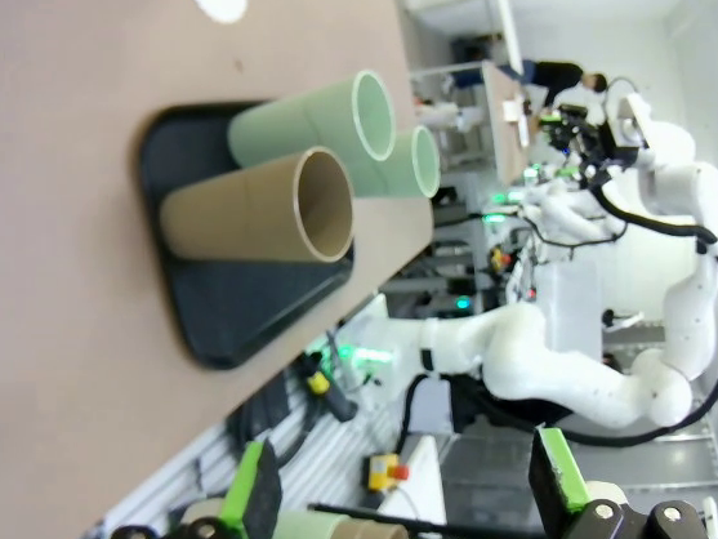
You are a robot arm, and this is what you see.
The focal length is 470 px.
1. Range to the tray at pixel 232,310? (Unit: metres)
0.476 m
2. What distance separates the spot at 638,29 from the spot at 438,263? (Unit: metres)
3.900 m
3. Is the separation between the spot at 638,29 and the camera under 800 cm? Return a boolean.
true
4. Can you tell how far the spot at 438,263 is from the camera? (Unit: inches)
107.7 in
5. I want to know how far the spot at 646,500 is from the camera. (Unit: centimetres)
273.7 cm
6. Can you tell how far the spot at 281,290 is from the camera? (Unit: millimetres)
552 mm
